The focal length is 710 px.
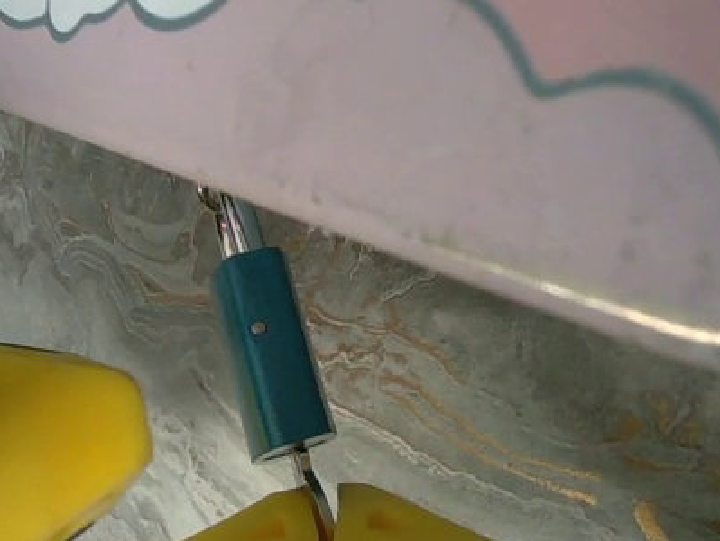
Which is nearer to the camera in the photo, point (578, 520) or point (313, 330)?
point (578, 520)

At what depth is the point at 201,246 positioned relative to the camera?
17.4cm

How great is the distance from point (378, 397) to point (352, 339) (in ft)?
0.04

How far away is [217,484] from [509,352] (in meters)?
0.09

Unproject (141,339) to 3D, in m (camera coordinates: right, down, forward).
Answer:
(-0.060, 0.019, 0.192)

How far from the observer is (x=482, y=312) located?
0.12 metres

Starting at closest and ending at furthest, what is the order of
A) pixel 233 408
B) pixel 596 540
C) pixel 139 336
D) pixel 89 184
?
pixel 596 540
pixel 233 408
pixel 139 336
pixel 89 184

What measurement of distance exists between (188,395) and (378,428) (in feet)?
0.20

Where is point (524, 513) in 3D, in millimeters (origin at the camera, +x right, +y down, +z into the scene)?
(26, 38, 114)

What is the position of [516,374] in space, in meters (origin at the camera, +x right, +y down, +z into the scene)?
(0.025, 0.017, 0.115)

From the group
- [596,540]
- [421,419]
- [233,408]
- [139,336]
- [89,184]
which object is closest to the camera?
[596,540]

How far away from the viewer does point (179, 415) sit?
17.8 cm

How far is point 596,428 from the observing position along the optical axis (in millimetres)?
106

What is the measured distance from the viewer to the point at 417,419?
128mm

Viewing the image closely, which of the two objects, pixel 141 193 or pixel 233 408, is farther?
pixel 141 193

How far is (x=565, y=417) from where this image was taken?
109 mm

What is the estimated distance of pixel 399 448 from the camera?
130 millimetres

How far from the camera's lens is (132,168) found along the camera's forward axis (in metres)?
0.20

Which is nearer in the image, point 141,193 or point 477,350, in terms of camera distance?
point 477,350

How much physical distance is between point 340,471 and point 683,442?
0.07 m

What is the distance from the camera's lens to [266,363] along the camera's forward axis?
0.294ft

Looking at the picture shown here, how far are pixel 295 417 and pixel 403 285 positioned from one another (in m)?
0.05

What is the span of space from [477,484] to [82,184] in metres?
0.16
